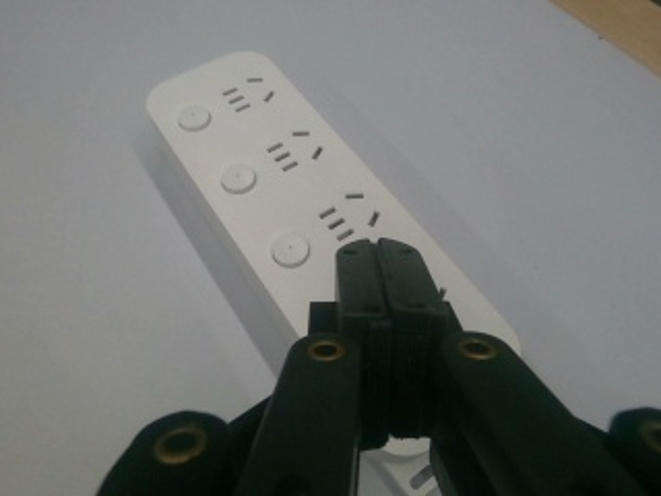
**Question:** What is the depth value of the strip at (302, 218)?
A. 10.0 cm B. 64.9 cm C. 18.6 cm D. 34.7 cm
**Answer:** C

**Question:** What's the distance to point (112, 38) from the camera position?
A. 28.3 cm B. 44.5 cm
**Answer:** A

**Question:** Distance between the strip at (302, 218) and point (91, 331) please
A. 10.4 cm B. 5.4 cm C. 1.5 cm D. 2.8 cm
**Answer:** A

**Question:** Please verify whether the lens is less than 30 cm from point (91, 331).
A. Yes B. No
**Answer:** A

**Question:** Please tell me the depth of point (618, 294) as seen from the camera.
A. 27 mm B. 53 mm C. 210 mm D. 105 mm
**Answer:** C

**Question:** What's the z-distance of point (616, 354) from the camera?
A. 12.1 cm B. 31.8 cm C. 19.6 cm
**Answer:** C

